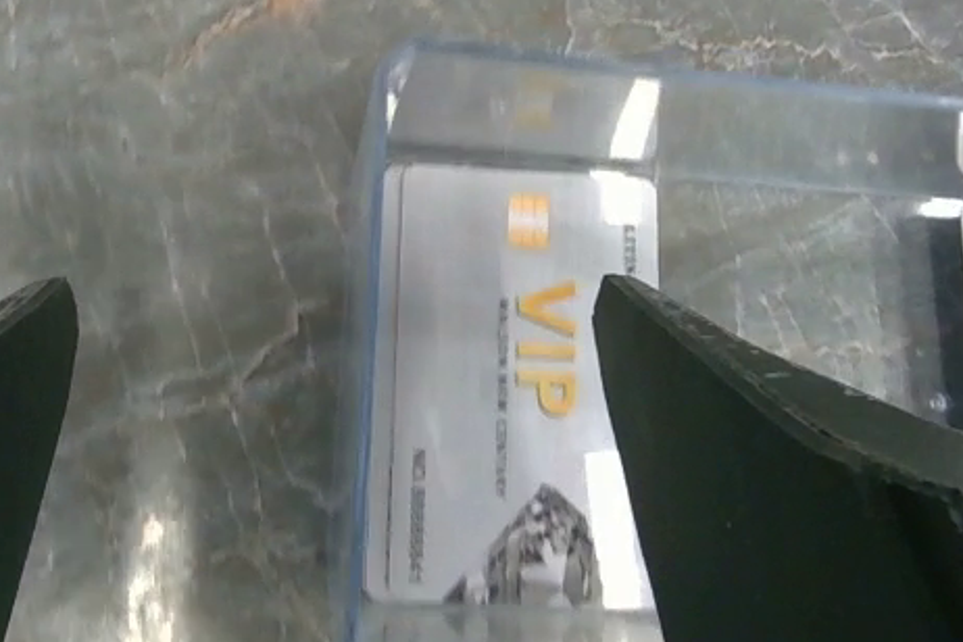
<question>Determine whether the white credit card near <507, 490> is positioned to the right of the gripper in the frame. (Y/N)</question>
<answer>Y</answer>
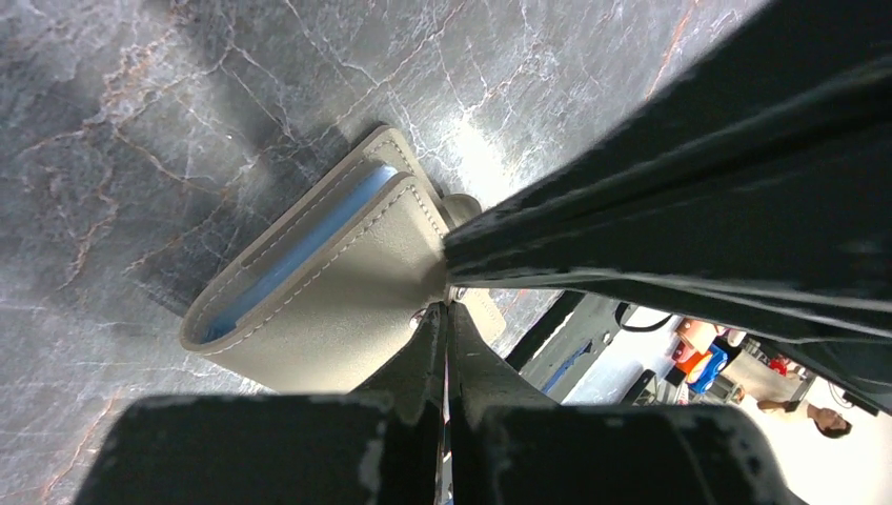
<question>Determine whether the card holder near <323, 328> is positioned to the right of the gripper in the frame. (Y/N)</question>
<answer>N</answer>
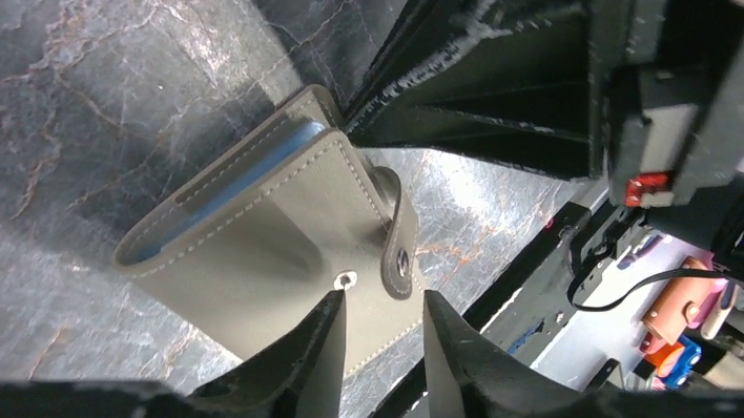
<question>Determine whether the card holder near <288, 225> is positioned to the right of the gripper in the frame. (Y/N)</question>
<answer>N</answer>
